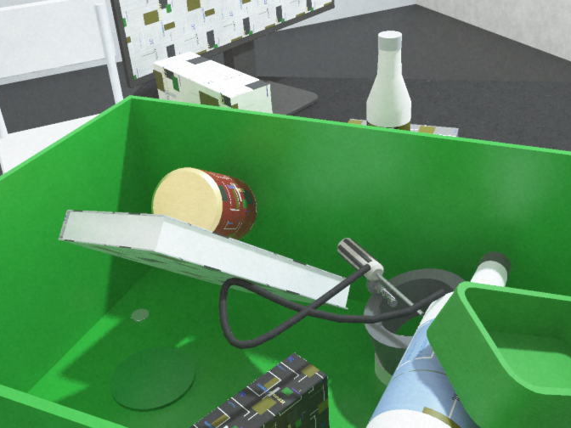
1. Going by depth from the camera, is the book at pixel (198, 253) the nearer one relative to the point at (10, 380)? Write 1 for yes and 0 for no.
1
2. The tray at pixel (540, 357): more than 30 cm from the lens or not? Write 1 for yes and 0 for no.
1
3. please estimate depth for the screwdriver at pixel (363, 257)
65.1 cm.
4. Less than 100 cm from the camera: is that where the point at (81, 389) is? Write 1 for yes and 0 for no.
1
